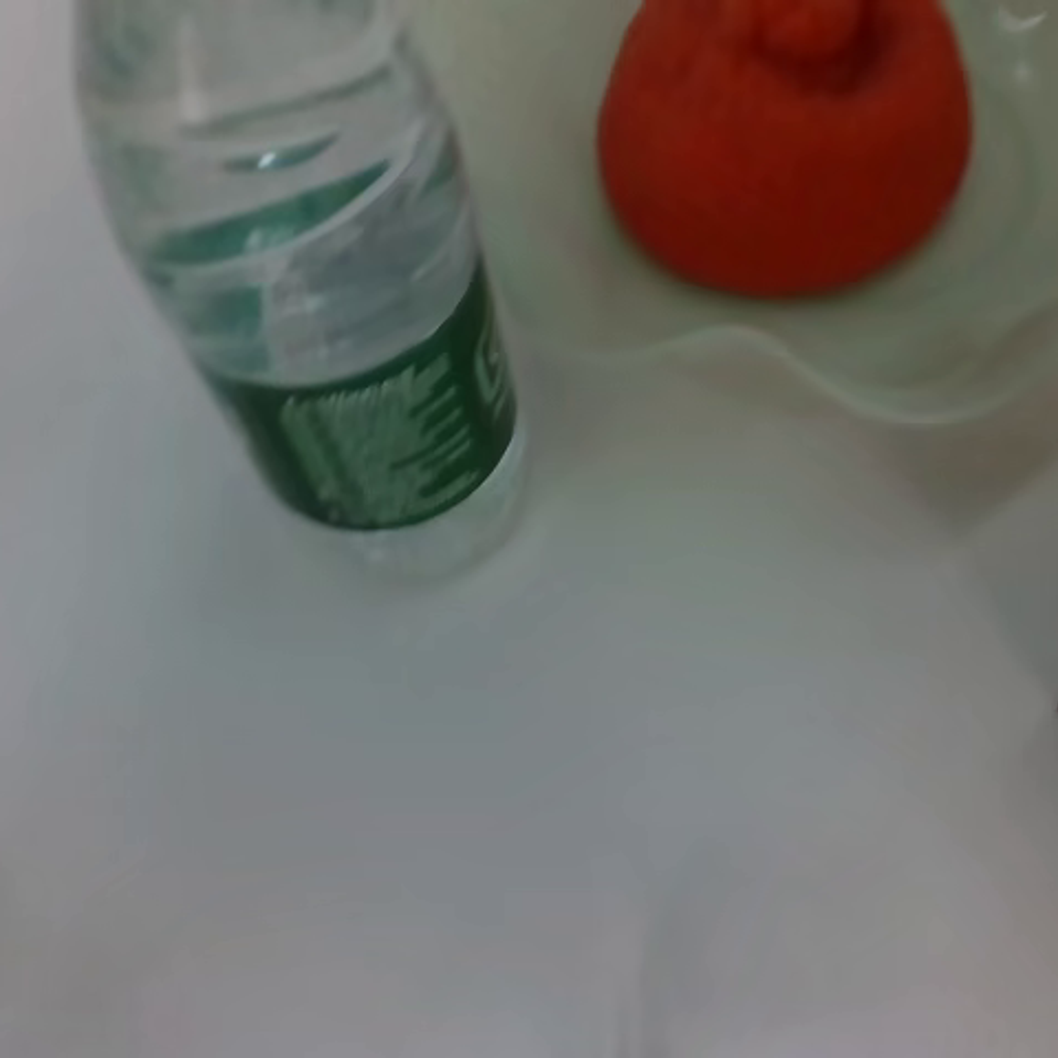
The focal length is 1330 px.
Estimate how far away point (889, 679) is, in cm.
27.6
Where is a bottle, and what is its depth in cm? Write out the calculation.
Position in the image: (364, 355)
Endpoints: (159, 311), (476, 235)
Apparent span = sqrt((476 - 159)^2 + (311 - 235)^2) = 326 px
Actual span: about 5.7 cm
Distance = focal length * actual span / apparent span = 1330 * 5.7 / 326 = 23.3 cm
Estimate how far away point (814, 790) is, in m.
0.267
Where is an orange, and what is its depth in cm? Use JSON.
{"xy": [779, 144], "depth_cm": 28.9}
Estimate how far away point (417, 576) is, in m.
0.300
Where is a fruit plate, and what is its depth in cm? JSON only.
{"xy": [904, 386], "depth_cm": 31.0}
